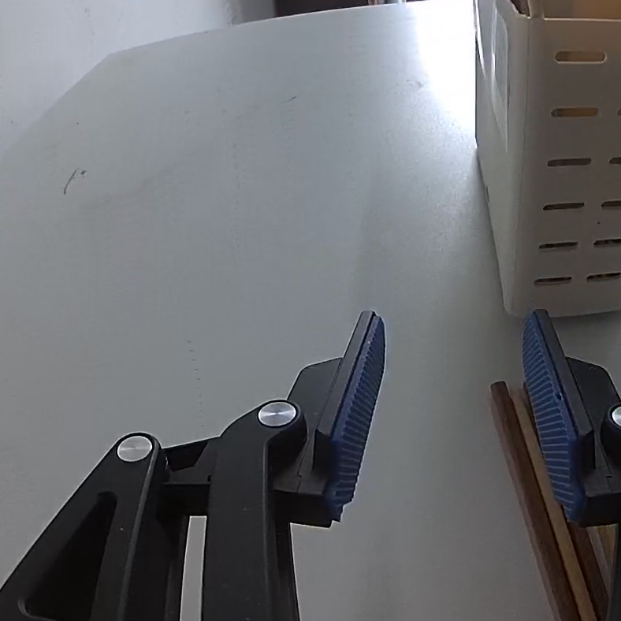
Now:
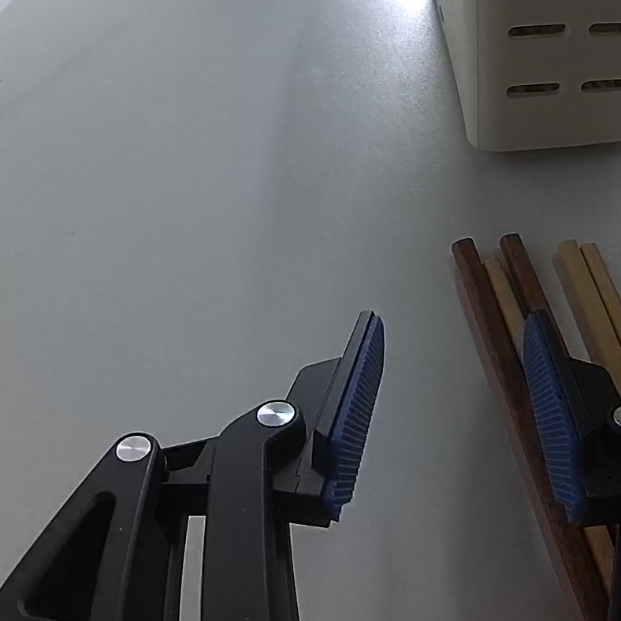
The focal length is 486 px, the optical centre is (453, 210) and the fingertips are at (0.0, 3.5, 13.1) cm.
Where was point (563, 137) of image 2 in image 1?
[573, 306]
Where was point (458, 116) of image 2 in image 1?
[496, 284]
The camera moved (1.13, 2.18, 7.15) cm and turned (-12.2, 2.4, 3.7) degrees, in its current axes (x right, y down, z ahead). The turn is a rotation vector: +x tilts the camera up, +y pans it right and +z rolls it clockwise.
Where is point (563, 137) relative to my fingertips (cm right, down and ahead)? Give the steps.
Match in image 1: (573, 306)
Lens distortion: too large to triangulate
Depth: about 18.0 cm
Right of the camera: about 4.2 cm
Down from the camera: about -2.8 cm
Offset = (right, down, depth) - fingertips = (4.2, -2.8, 18.0) - (0.0, 3.5, 13.1) = (4.2, -6.3, 4.9) cm
Between the fingers? no
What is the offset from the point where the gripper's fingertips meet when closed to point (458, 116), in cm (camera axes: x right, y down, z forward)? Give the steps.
Match in image 1: (496, 284)
Lens distortion: small
Without the rotation = (496, 284) rotated by (12.2, -2.4, -3.7) degrees = (476, 178)
Shift in y = 178 - 116 = 62 px
Pixels from centre = 178 - 210 = -32 px
Depth = (focal length * move down - pixels from centre * move ahead) / shift = (486 * 2.18 - (-32) * 7.15) / 62 = (1059.48 - (-228.8)) / 62 = 1288.28 / 62 = 20.8 cm
Right of the camera = (x - centre x) * depth / focal length = (458 - 453) * 20.8 / 486 = 0.2 cm
Down from the camera = (y - centre y) * depth / focal length = (116 - 210) * 20.8 / 486 = -4.0 cm
Offset = (right, down, depth) - fingertips = (0.2, -4.0, 20.8) - (0.0, 3.5, 13.1) = (0.2, -7.5, 7.7) cm
Between the fingers? no
